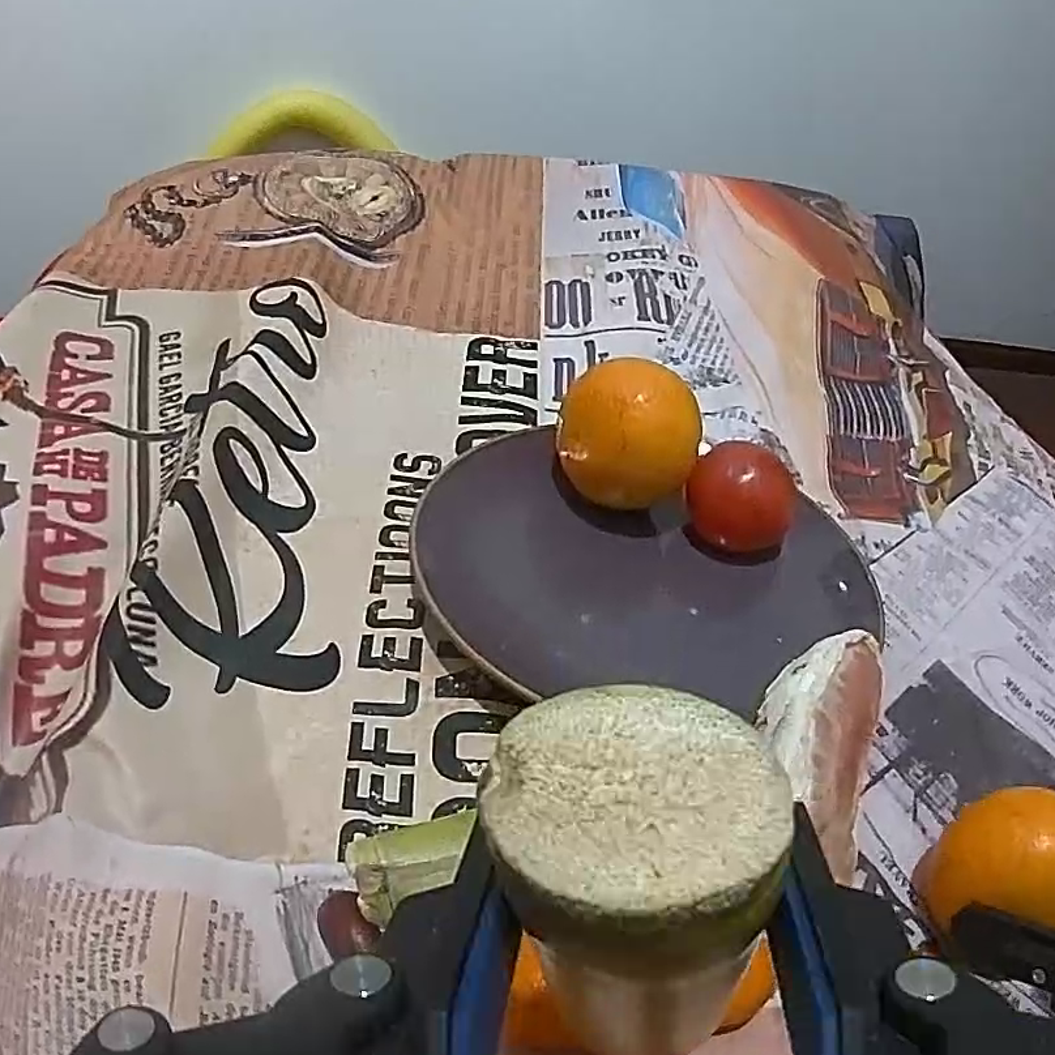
How much distance separates the camera from the tomato? 33.9 centimeters
What distance is the newspaper-print cloth from the camera at? 26.0 centimeters
Using depth, how far is the dark plate at (596, 589) from the large peeled citrus segment at (831, 720)? 11.8 centimeters
need width of the tomato 4.9 centimeters
Please determine how far apart the tomato at (739, 498) and the newspaper-print cloth at (34, 511) are. 30.4 centimeters
